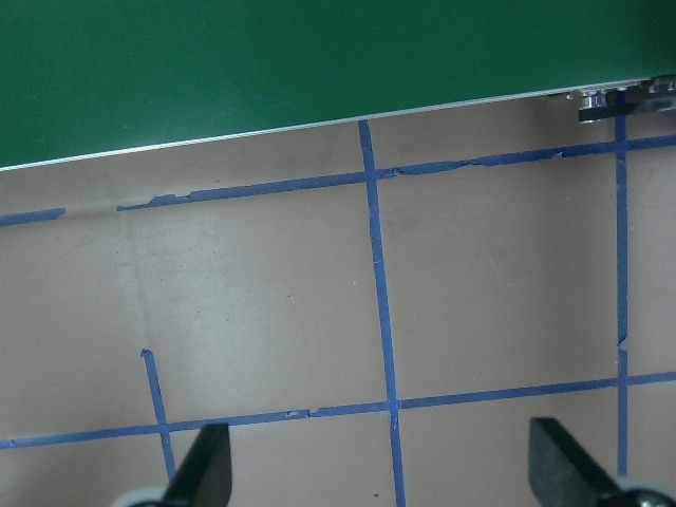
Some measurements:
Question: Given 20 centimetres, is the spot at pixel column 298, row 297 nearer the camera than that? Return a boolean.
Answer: False

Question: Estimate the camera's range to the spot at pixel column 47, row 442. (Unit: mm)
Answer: 528 millimetres.

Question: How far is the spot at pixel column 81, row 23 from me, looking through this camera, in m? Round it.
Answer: 0.38 metres.

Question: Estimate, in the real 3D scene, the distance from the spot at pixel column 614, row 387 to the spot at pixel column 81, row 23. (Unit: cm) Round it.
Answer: 59 centimetres.

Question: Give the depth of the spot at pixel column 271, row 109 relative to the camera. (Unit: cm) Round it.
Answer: 39 centimetres.

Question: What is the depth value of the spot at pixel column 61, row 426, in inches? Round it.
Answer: 21 inches.

